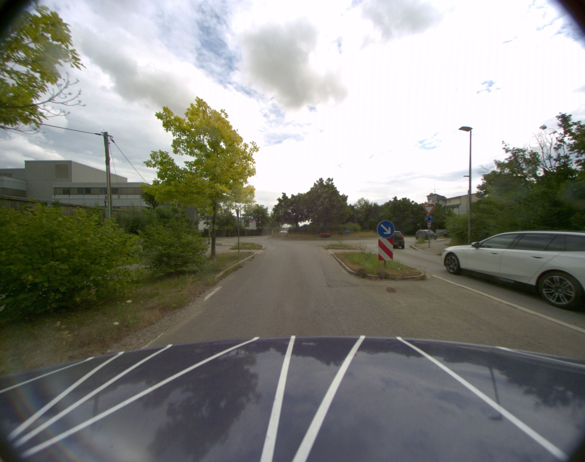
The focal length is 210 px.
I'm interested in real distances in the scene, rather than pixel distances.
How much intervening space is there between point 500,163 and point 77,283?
1914 cm

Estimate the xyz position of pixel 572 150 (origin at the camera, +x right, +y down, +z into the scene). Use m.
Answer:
(9.30, -2.76, 6.86)

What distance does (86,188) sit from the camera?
156ft

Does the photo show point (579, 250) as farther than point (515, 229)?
No

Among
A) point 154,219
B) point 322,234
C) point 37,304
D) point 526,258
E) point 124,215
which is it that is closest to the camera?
point 37,304

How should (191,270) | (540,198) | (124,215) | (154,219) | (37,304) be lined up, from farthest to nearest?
(154,219) > (124,215) > (540,198) > (191,270) > (37,304)

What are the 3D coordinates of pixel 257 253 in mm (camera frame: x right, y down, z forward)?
(-2558, 1423, 14522)

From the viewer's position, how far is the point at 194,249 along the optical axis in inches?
262

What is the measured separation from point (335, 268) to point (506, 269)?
4.69 meters

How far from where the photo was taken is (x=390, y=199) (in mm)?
49962

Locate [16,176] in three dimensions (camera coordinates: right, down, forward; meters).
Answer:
(-78.23, -15.99, 57.96)

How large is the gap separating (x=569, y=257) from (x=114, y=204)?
6392 centimetres

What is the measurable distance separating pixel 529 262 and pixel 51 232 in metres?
9.09

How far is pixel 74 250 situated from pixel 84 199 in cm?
6311

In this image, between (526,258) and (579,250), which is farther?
(526,258)

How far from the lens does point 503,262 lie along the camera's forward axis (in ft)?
16.6

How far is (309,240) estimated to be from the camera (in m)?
28.0

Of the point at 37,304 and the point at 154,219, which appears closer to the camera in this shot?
the point at 37,304

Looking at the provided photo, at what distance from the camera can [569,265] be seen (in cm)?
379

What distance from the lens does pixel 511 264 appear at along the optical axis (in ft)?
15.9

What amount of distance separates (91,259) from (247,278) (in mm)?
4113

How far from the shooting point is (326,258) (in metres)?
11.2

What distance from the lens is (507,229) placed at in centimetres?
1007
